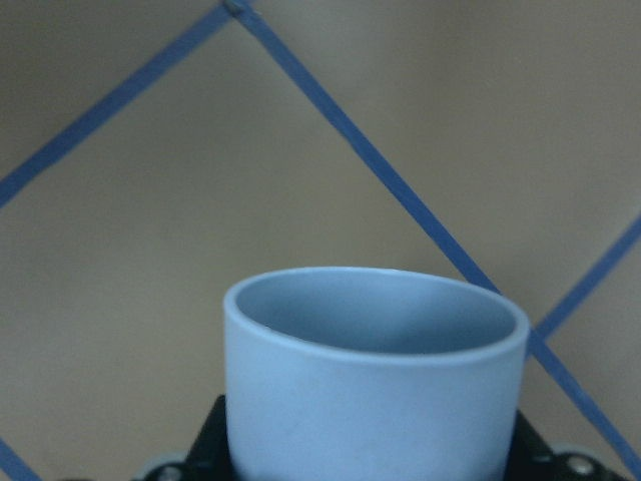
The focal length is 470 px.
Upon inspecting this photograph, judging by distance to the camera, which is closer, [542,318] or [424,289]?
[424,289]

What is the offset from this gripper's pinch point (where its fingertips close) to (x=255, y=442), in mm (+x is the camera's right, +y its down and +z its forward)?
(-30, -2, -32)

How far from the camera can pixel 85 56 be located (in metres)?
0.236

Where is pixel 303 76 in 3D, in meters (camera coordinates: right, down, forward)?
(-0.010, -0.090, 0.252)

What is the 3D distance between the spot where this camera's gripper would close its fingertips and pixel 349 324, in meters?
0.035

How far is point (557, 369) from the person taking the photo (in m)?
0.269

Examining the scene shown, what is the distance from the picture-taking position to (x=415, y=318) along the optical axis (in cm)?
18.8

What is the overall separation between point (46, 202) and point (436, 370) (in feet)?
0.678

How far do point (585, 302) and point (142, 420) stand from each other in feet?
0.836

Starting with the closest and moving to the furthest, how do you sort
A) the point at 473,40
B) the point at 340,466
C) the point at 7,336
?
the point at 340,466
the point at 7,336
the point at 473,40

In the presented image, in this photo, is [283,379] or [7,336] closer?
[283,379]

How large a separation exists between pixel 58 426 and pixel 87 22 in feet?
0.671

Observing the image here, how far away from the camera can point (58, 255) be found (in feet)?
0.762

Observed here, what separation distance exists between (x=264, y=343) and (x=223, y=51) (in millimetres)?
178

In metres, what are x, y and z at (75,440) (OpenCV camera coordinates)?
(-0.123, 0.099, 0.231)

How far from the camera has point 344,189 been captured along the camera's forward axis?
0.254 m

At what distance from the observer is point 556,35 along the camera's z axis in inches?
10.81

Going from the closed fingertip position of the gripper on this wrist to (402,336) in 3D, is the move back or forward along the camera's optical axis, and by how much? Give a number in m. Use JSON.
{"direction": "forward", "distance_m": 0.027}

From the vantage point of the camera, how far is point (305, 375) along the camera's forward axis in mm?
122

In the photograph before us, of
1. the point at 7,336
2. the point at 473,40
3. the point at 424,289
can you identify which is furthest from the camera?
the point at 473,40

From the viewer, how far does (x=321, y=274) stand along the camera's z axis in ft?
0.619

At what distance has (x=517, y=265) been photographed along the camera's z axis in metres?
0.267

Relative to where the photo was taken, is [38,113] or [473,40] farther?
[473,40]

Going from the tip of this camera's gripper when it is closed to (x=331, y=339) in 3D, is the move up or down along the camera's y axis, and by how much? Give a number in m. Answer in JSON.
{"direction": "up", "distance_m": 0.020}

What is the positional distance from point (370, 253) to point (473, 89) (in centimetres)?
11.2

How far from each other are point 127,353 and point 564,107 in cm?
28.0

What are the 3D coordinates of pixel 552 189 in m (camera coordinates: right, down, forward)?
(0.135, -0.031, 0.272)
